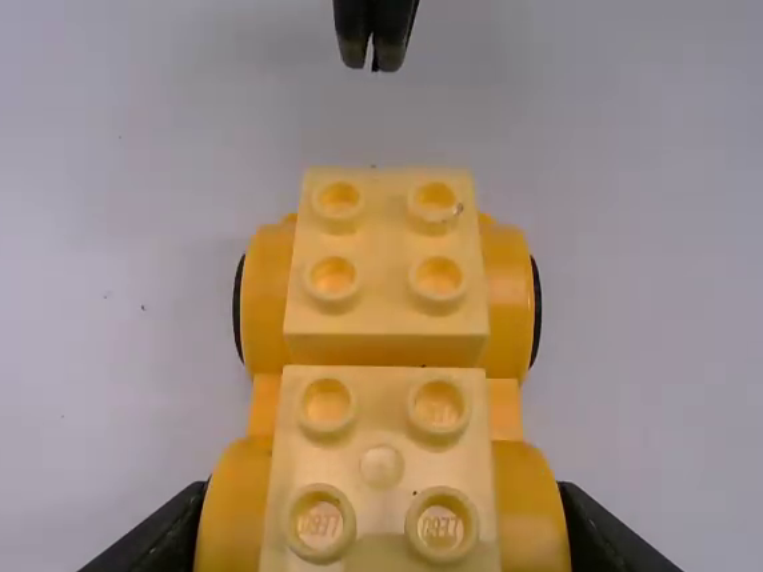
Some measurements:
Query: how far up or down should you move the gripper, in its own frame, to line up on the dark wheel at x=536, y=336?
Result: Up by 2.3 cm.
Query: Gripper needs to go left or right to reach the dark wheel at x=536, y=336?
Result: Right.
